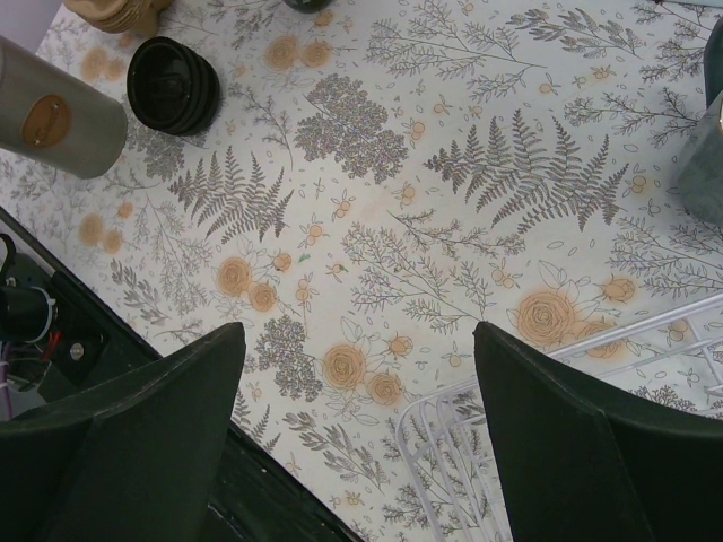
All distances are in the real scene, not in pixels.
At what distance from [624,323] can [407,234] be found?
0.18 meters

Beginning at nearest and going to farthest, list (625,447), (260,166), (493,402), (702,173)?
(625,447), (493,402), (702,173), (260,166)

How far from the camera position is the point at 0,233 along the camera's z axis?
0.57 metres

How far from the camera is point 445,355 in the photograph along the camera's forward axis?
36.3 centimetres

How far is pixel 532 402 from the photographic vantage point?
0.322ft

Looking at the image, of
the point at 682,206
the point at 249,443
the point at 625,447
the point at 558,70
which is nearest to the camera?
the point at 625,447

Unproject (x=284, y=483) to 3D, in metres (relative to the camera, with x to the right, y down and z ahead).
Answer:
(-0.070, 0.187, 0.397)

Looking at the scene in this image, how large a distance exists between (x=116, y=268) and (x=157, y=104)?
0.613ft

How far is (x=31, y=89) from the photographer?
42.2 cm

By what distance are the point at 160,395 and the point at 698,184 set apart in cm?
32.5

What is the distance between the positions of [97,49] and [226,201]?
309 millimetres

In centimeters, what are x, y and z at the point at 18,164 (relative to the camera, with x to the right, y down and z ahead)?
(-45.9, -15.0, 58.7)

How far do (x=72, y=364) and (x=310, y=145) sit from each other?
36.3cm

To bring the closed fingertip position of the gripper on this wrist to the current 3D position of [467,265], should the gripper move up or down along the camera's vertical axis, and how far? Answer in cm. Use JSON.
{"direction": "up", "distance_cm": 2.7}

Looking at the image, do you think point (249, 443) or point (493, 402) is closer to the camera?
point (493, 402)

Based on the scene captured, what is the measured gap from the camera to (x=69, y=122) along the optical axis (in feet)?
1.51

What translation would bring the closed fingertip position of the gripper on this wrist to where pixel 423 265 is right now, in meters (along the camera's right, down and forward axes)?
(0.054, -0.028, 0.231)

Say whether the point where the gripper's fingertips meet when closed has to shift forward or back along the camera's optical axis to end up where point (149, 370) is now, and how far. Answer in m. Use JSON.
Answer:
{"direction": "back", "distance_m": 0.050}

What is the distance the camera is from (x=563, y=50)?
1.190 feet

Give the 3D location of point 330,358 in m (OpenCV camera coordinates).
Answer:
(-0.028, 0.074, 0.398)

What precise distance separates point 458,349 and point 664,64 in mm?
270

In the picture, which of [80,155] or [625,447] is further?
[80,155]

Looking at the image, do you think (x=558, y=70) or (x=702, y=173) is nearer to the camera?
(x=702, y=173)

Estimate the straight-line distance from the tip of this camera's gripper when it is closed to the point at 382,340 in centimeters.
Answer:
23.8

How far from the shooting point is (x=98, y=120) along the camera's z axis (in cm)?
49.1

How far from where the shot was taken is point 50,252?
544 mm

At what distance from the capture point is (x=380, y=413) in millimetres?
376
